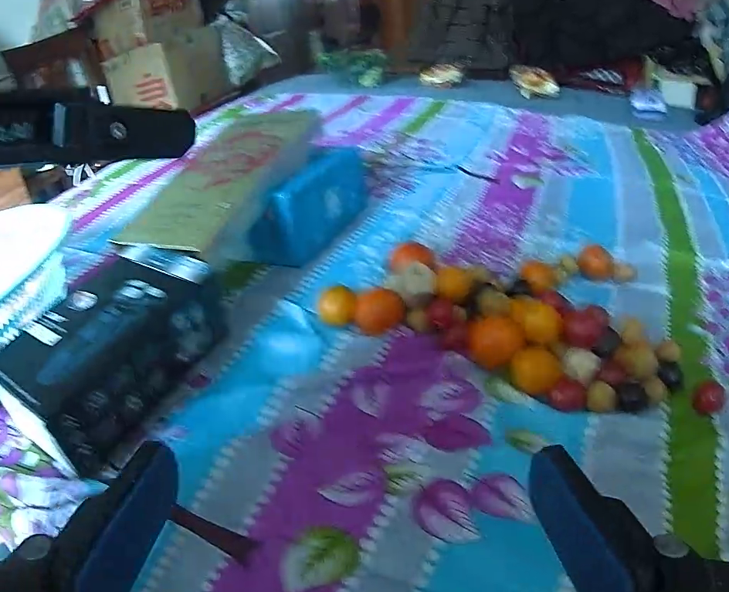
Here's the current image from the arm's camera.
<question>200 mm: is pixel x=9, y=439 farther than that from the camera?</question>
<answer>Yes.</answer>
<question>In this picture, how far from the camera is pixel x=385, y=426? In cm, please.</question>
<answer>32.3 cm.</answer>
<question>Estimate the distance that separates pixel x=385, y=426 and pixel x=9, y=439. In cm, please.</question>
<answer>31.4 cm.</answer>
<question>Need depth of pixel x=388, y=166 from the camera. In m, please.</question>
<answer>0.720 m.</answer>
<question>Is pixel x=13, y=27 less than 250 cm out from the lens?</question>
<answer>Yes.</answer>
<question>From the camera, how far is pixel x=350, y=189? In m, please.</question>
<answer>0.573 m.</answer>
